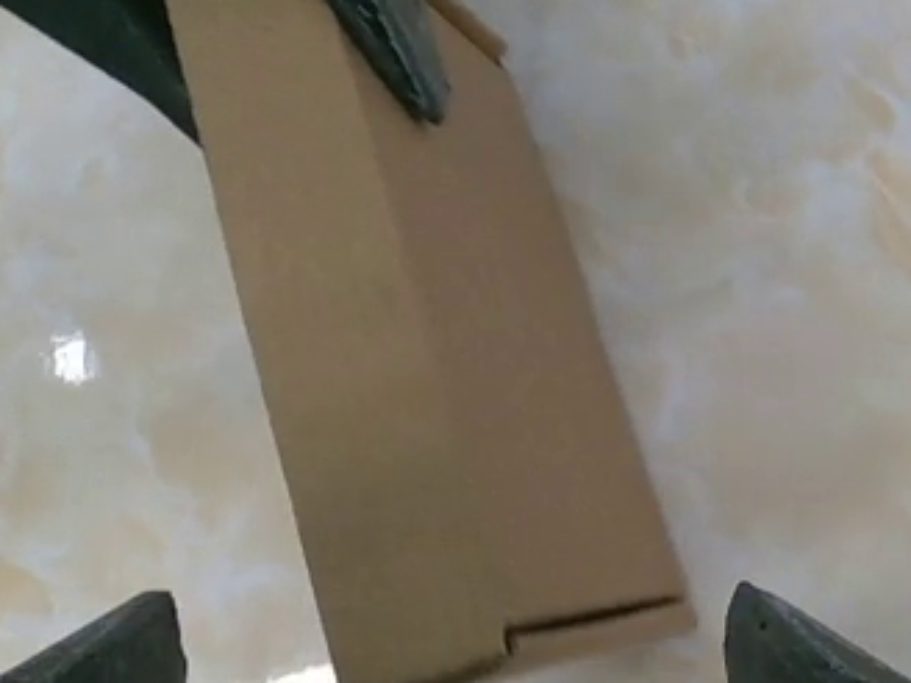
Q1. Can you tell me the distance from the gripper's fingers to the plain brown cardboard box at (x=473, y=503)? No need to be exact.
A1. Approx. 17 mm.

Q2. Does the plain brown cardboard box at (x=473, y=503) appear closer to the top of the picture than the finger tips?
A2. Yes.

